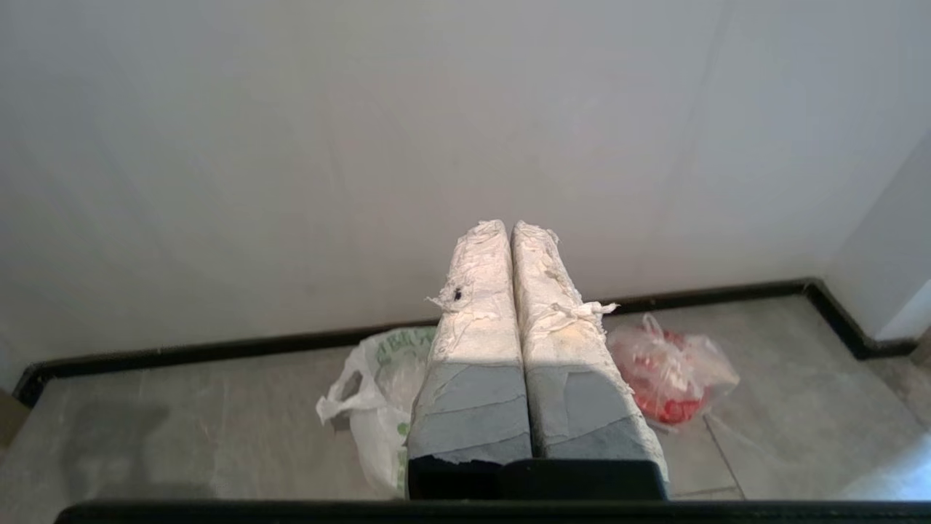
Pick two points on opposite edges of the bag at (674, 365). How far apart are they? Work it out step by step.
Physical span ~ 18.7 cm
Endpoints: (646, 314), (700, 413)
Span in pixels = sqrt((700 - 646)**2 + (413 - 314)**2) = 113 px
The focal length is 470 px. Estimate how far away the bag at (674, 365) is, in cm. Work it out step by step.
Depth = focal length * physical span / span in pixels = 470 * 18.7 / 113 = 77.8 cm
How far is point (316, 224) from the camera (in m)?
0.745
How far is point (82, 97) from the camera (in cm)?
57.0
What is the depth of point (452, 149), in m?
0.684
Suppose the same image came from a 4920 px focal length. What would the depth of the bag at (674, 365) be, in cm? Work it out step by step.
Depth = focal length * physical span / span in pixels = 4920 * 18.7 / 113 = 814.2 cm
